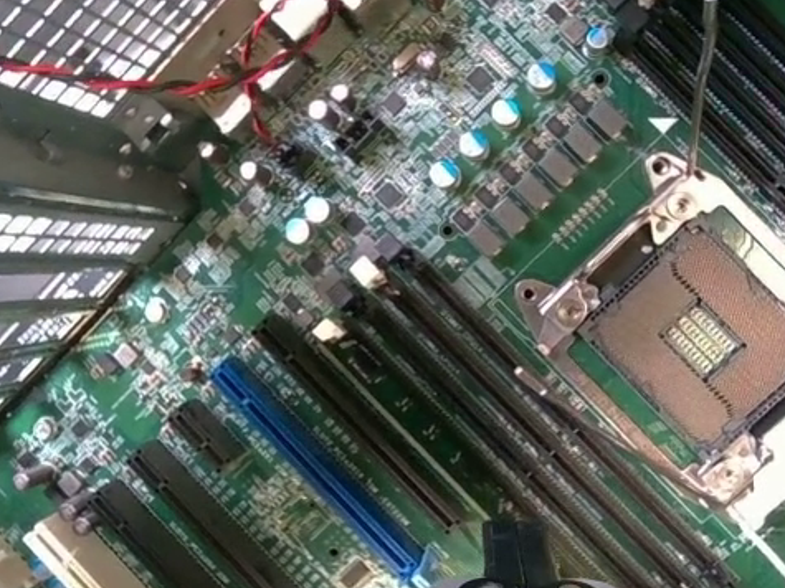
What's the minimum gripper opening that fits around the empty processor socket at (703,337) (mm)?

Around 59 mm

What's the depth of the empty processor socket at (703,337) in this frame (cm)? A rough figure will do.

Around 20 cm

